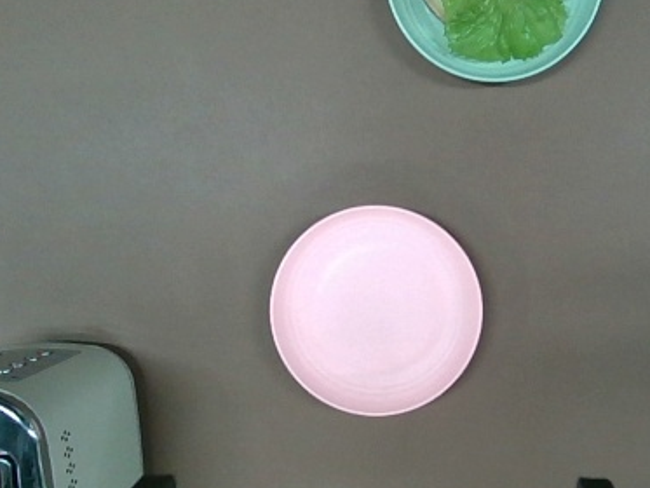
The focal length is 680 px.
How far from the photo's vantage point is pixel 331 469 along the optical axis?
0.676 meters

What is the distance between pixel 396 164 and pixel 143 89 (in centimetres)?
25.0

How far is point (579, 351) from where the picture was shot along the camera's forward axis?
2.075ft

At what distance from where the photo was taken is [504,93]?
626mm

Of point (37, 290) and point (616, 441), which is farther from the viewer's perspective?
point (37, 290)

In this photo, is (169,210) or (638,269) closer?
(638,269)

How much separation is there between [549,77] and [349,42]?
0.192m

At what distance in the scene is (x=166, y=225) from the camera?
0.681 m

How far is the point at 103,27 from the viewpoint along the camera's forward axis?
2.215ft

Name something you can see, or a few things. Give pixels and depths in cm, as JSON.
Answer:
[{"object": "pink plate", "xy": [375, 311], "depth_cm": 65.4}]

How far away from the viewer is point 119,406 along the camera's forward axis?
0.649m

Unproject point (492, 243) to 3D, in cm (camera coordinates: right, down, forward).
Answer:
(16.2, -0.1, 63.8)

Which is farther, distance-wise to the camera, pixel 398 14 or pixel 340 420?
pixel 340 420

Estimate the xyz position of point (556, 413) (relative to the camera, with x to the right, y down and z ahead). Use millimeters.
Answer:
(229, 168, 640)

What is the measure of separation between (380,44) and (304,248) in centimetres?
20.5

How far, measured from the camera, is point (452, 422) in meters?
0.656

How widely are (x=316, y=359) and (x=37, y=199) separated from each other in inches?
12.27

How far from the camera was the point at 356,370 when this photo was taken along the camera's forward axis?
659 millimetres
